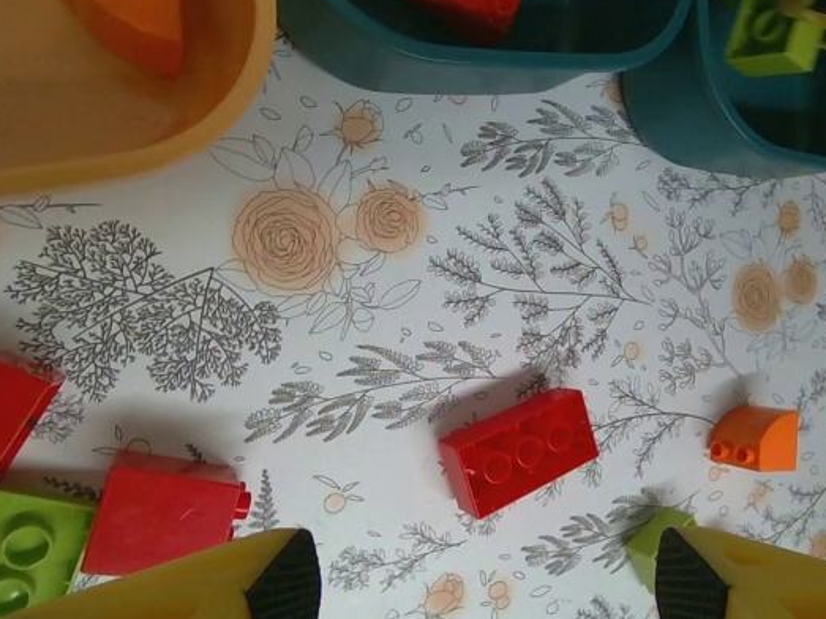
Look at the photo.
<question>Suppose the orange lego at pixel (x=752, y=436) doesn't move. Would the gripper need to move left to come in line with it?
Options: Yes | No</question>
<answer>No</answer>
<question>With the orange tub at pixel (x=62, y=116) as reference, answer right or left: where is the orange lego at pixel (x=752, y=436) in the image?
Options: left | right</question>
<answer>right</answer>
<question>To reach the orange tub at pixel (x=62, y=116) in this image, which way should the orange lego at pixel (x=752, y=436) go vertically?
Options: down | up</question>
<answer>up</answer>
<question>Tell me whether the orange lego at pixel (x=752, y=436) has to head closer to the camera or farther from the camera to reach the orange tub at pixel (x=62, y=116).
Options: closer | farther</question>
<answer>closer</answer>
